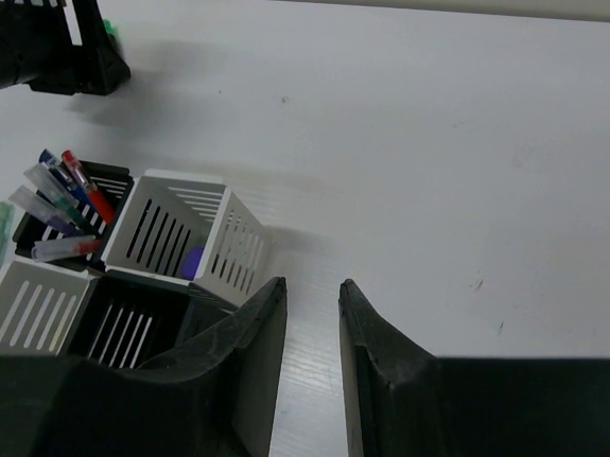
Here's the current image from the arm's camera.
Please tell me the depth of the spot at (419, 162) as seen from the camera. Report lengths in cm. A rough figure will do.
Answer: approximately 39 centimeters
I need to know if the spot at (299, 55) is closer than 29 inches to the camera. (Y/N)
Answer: Y
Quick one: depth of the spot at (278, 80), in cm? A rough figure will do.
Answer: approximately 47 centimeters
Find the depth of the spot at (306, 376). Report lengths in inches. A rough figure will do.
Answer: approximately 13 inches
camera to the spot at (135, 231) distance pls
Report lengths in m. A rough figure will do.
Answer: approximately 0.33 meters
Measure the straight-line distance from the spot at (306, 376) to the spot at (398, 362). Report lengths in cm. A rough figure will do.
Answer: approximately 28 centimeters
